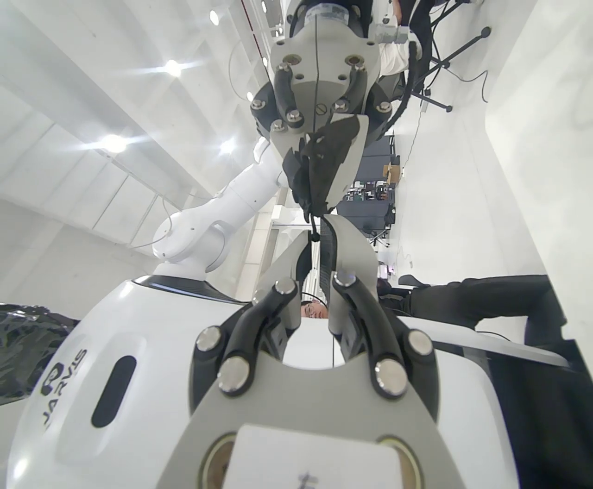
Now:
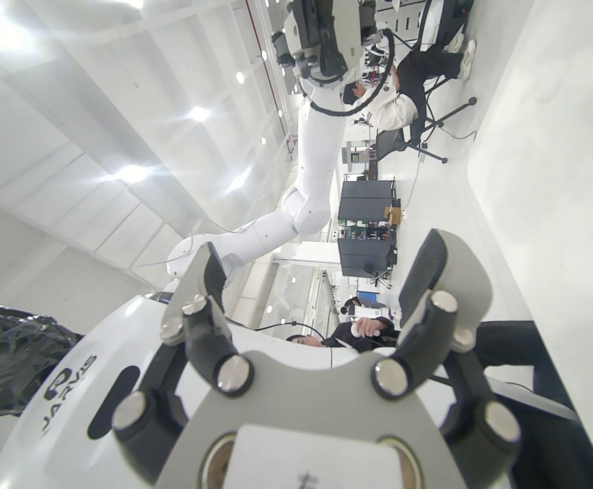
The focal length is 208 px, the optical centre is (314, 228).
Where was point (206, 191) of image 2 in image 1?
[195, 159]
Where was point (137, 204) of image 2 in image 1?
[125, 177]
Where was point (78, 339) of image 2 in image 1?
[73, 326]
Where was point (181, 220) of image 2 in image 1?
[174, 191]
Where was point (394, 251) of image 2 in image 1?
[393, 210]
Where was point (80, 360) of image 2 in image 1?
[71, 354]
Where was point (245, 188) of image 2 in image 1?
[236, 152]
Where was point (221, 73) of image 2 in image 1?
[191, 12]
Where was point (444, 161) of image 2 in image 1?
[448, 109]
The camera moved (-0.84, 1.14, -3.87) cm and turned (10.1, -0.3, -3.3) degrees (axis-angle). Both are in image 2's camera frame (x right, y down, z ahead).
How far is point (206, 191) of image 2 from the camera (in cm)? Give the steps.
In image 1: (195, 159)
Lens distortion: small
With the camera's turn undone = (195, 159) rotated by (-10.1, 0.3, 3.3) degrees = (205, 192)
Disparity in x = 205 - 206 = -1 px, too small to triangulate
Depth ~ 420.1 cm
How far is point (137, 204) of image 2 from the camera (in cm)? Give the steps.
In image 1: (125, 177)
Lens distortion: small
With the camera's turn undone = (125, 177) rotated by (-10.1, 0.3, 3.3) degrees = (135, 204)
Disparity in x = 135 - 137 = -2 px, too small to triangulate
Depth ~ 364.0 cm
